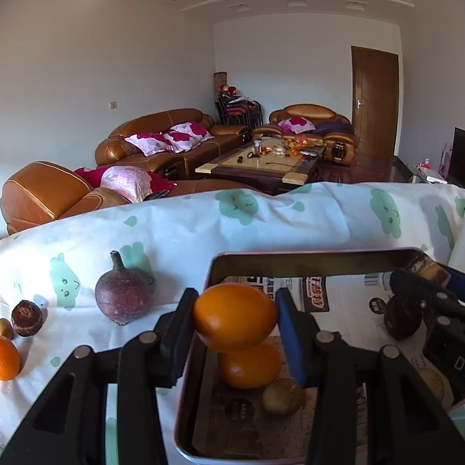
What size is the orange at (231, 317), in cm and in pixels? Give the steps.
Physical size ≈ 3.7 cm
Edges: (193, 317), (277, 317)
Apparent size = 277 - 193 = 84 px
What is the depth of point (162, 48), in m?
2.385
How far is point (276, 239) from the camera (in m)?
0.208
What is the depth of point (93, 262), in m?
0.198
